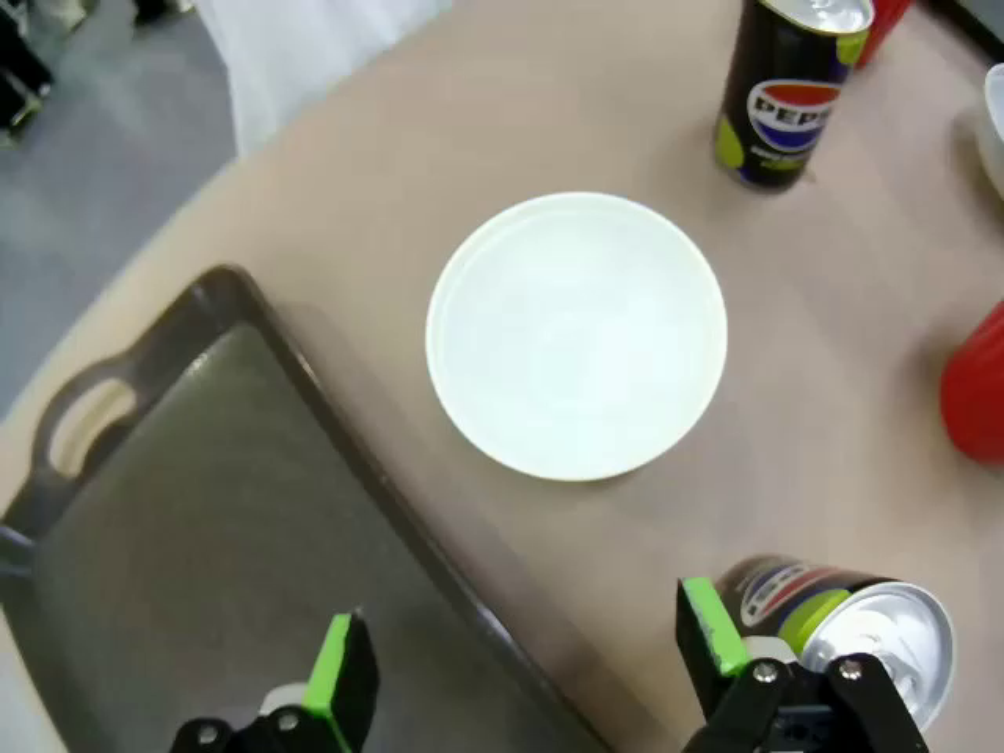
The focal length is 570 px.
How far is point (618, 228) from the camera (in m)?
0.21
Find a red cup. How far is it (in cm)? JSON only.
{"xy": [974, 372], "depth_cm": 18.6}
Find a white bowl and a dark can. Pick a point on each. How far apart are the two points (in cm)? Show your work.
White bowl: at (576, 322), depth: about 21.0 cm
Dark can: at (800, 47), depth: about 16.1 cm
Difference in the image plane: about 12.8 cm
Depth difference = 21.0 - 16.1 = 4.9 cm
Total distance = sqrt(difference in the image plane^2 + depth difference^2) = sqrt(12.8^2 + 4.9^2) = 13.7 cm
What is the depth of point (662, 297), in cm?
20.5
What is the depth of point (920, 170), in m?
0.24
